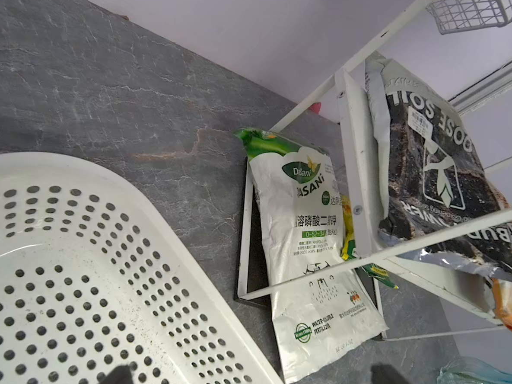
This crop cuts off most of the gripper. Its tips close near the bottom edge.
Operator: How far ahead of your fingertips is the perforated basket near column 16, row 277, counting only the way the gripper faces? A rough figure will do.
Robot: approx. 11 centimetres
Operator: Does aligning the hand with the perforated basket near column 16, row 277 involve moving right? (yes/no)
Robot: no
